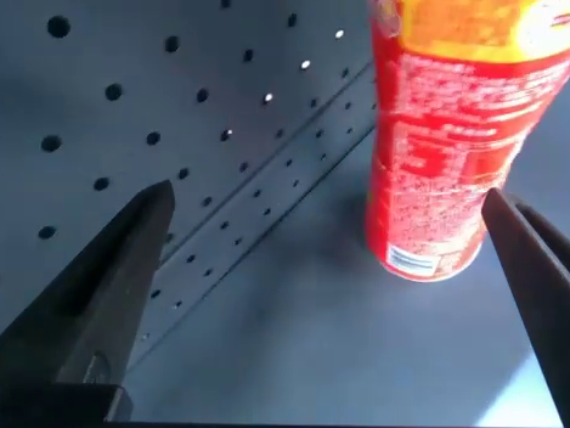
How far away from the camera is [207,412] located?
0.212m

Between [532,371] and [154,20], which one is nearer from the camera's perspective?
[154,20]

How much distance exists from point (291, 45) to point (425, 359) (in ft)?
0.548

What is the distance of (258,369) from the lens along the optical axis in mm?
217

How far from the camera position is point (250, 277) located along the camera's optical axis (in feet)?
0.786

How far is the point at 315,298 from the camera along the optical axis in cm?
22.8

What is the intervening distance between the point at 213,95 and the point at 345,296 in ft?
0.434

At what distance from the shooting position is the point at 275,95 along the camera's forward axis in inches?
7.04

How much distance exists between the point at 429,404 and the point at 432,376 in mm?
14

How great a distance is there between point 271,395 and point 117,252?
5.79 inches

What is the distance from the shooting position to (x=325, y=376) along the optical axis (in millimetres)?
209

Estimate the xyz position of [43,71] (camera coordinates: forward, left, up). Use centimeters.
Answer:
(10.9, 6.5, 3.9)

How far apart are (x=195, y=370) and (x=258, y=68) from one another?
163 millimetres

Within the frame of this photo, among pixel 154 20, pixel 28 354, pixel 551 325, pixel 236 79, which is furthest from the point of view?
pixel 236 79

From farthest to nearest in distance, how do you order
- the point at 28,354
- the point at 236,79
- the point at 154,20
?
1. the point at 236,79
2. the point at 154,20
3. the point at 28,354

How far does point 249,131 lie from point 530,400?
0.617ft

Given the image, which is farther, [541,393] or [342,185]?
[342,185]

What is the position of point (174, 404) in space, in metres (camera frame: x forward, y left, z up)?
(0.217, 0.061, -0.104)

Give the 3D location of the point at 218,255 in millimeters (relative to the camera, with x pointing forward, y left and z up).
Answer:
(224, 37, -24)

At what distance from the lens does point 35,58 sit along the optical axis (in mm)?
106

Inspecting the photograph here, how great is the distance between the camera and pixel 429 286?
0.221 meters

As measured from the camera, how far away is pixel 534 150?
247 millimetres
